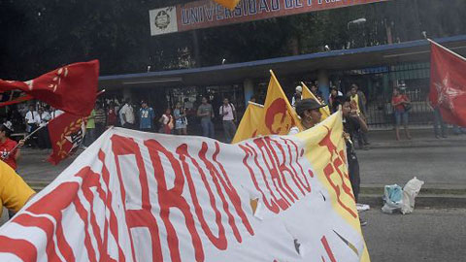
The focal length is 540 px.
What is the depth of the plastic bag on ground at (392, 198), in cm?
726.2
